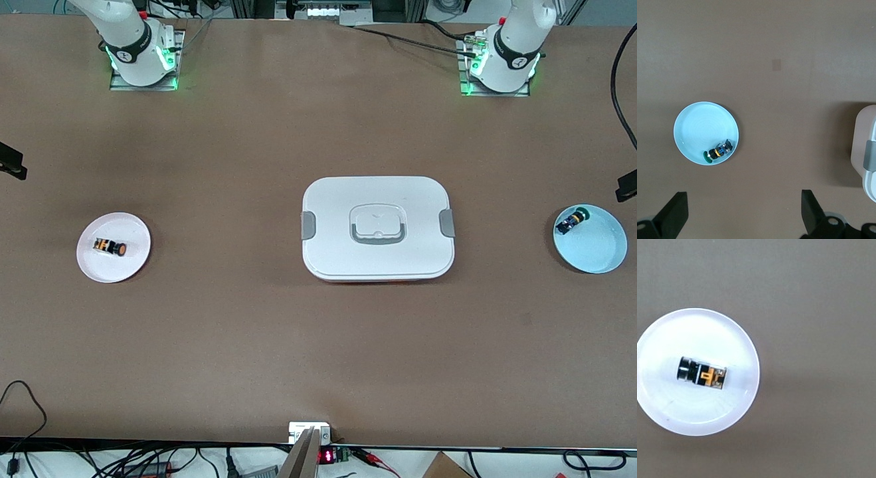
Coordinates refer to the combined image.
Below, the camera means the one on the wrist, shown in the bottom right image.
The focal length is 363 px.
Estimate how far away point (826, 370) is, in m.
0.53
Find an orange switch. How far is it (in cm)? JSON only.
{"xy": [702, 372], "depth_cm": 50.0}
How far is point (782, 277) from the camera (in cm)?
50.8
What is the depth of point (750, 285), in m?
0.51
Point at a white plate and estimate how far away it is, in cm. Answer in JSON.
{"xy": [688, 411], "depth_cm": 54.5}
